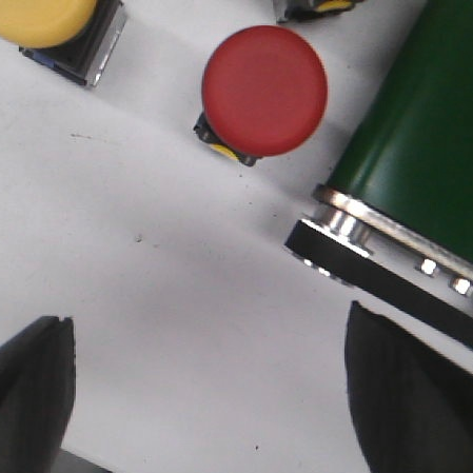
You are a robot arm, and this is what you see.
Suppose the red button near [265, 83] stays put and the yellow button near [32, 23] is blown toward it. Would the yellow button near [32, 23] drift to the right in the photo?
Answer:
yes
If the image were wrongly displayed as its mirror image, which way would one look from the red button near [265, 83] to find the yellow button near [32, 23], right or left?
Answer:
right
